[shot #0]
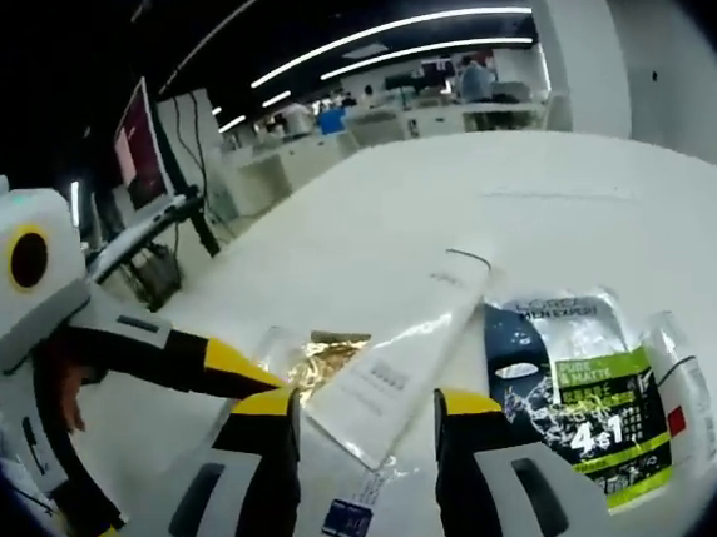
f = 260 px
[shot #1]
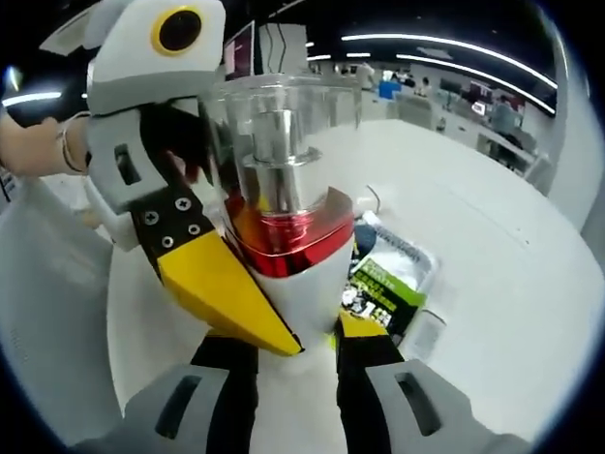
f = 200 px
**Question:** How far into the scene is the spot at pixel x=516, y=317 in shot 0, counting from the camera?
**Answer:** From where the picture was taken, the spot at pixel x=516, y=317 in shot 0 is about 0.157 m away.

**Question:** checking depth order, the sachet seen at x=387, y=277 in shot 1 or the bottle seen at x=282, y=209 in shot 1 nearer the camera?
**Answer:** Out of the sachet seen at x=387, y=277 in shot 1 and the bottle seen at x=282, y=209 in shot 1, closest to the camera is the bottle.

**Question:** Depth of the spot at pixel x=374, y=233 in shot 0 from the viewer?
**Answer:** The picture puts the spot at pixel x=374, y=233 in shot 0 at a depth of 0.328 m.

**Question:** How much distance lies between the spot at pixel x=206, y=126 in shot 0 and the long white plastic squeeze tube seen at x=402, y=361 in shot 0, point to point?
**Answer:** Between the spot at pixel x=206, y=126 in shot 0 and the long white plastic squeeze tube seen at x=402, y=361 in shot 0, the distance is 4.638 m.

